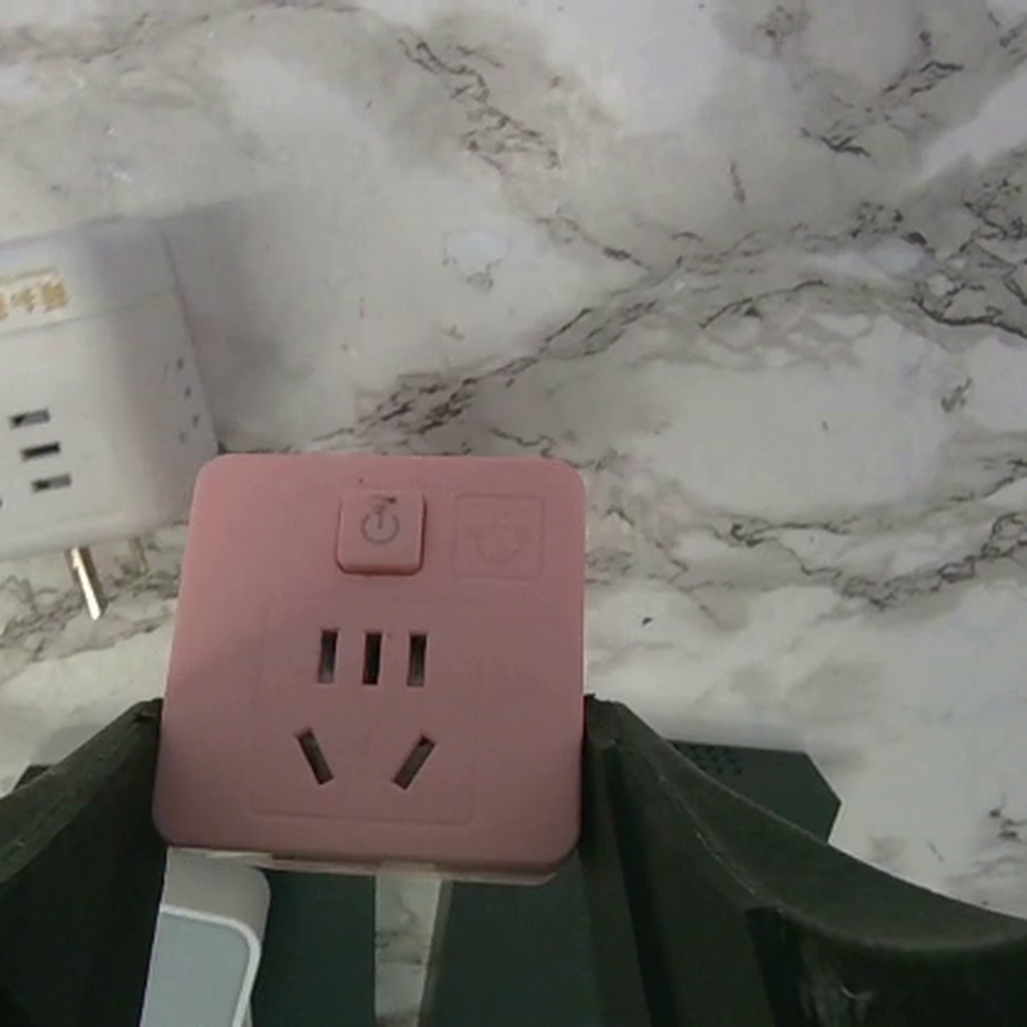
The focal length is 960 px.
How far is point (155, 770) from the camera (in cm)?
13.0
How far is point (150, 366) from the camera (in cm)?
18.7
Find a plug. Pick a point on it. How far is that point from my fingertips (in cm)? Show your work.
Where the fingertips would meet: at (391, 721), depth ~ 14.9 cm
Plug: at (376, 687), depth ~ 13.3 cm
Forward = object depth - fingertip depth = 13.3 - 14.9 = -1.6 cm
Right of the fingertips ~ -0.1 cm
Down from the fingertips ~ -0.7 cm
Straight-line distance = sqrt(forward**2 + right**2 + down**2) = sqrt((-1.6)**2 + (-0.1)**2 + (-0.7)**2) = 1.7 cm
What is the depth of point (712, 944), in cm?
8.4
